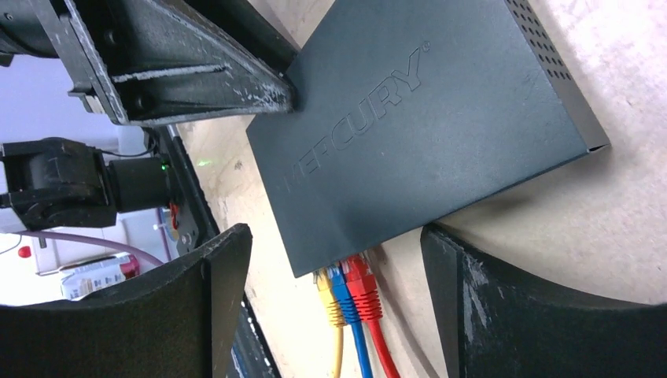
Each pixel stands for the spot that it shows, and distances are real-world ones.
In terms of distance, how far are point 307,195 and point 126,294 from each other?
0.358 feet

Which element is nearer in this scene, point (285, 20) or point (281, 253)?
point (285, 20)

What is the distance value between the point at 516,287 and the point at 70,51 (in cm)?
18.7

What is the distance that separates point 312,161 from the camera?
16.9 cm

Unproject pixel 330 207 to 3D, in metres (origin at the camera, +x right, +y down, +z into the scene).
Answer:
(-0.004, 0.007, 0.163)

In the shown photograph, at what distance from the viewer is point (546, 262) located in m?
0.117

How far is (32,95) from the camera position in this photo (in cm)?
55.0

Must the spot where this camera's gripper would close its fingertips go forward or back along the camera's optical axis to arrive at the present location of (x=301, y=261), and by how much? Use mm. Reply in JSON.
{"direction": "forward", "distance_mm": 39}

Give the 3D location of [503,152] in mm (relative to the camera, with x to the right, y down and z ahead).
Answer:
(47, -12, 98)

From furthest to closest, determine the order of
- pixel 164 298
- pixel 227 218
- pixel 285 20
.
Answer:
pixel 227 218, pixel 285 20, pixel 164 298

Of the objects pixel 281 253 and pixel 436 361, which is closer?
pixel 436 361

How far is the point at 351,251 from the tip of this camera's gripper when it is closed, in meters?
0.011

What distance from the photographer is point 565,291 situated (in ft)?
0.251

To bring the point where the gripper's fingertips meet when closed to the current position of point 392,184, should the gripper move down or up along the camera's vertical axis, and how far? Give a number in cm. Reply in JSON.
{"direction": "up", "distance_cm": 3.0}

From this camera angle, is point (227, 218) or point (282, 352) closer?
point (282, 352)

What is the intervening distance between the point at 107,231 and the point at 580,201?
871 millimetres

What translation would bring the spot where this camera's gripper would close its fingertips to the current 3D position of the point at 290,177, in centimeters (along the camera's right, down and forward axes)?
(-2.5, -3.5, 3.7)

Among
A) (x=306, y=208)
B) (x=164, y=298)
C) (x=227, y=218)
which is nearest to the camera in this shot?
(x=164, y=298)

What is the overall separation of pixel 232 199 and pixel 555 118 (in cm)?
27.5

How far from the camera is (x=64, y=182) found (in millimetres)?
316

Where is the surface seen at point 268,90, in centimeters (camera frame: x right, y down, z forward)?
(-3.3, -4.8, 15.9)

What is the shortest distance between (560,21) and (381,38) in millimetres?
57

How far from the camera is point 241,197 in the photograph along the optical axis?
29.8cm

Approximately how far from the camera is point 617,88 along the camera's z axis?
95 mm

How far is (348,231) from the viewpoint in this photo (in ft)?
0.512

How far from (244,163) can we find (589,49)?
24.0 cm

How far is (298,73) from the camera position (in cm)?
16.7
